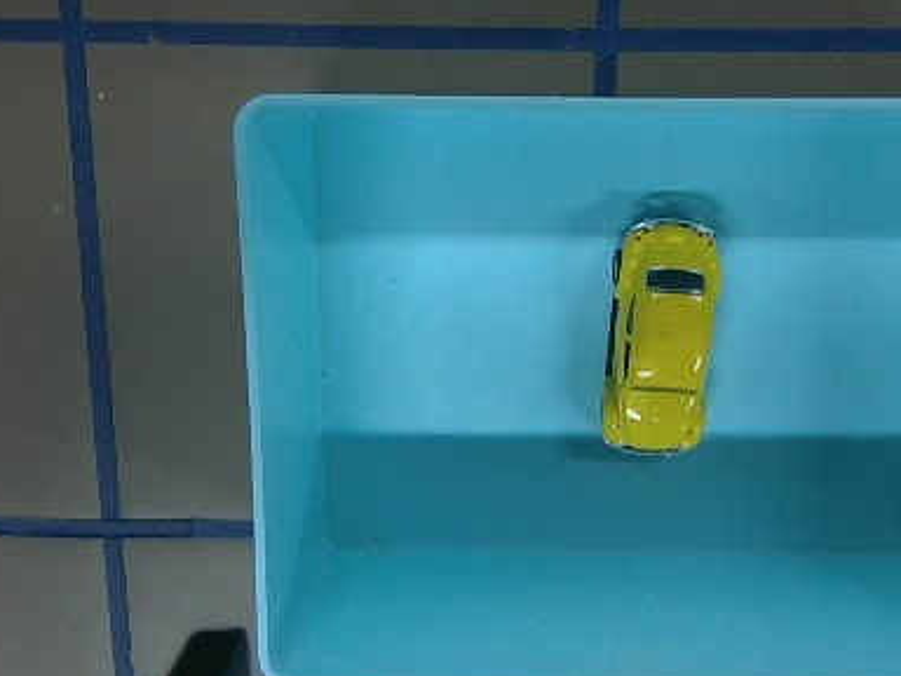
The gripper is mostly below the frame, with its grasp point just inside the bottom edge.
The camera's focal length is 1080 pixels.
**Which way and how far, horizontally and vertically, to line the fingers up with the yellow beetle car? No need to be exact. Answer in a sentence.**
It needs 6 cm to the right and 2 cm up.

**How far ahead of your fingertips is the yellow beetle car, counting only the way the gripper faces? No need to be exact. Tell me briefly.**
32 cm.

